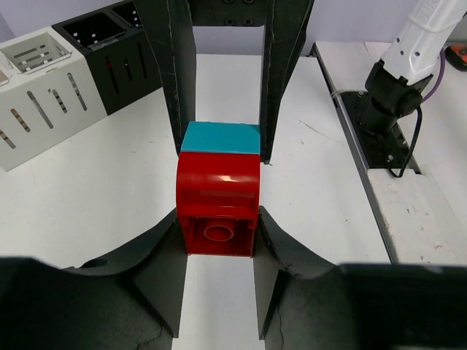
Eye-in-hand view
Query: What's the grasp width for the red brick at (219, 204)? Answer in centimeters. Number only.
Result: 3.3
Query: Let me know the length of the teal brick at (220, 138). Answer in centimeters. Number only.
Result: 3.1
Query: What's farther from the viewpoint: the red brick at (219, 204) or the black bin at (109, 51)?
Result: black bin
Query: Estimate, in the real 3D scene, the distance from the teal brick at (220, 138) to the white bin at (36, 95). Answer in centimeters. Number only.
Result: 42.5
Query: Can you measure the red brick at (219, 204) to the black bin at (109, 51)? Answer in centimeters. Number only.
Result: 44.7
